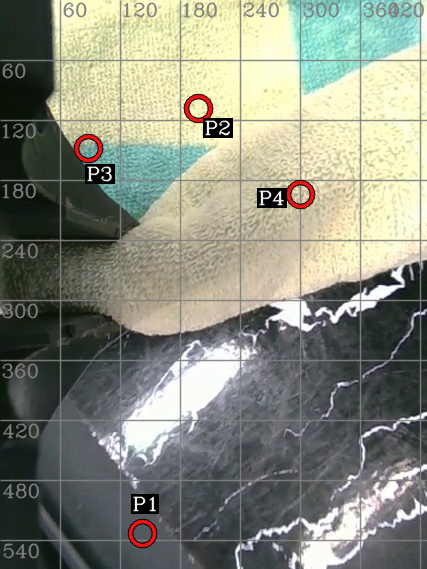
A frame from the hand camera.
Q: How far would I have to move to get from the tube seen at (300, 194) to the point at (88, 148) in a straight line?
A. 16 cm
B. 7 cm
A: B.
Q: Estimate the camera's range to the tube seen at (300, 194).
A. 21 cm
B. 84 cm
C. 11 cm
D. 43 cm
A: C.
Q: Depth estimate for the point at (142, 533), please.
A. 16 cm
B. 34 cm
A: A.
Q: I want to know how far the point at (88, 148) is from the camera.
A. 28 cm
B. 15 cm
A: B.
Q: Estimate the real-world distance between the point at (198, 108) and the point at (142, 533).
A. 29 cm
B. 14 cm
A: B.
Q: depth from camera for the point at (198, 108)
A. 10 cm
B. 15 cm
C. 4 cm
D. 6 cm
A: B.
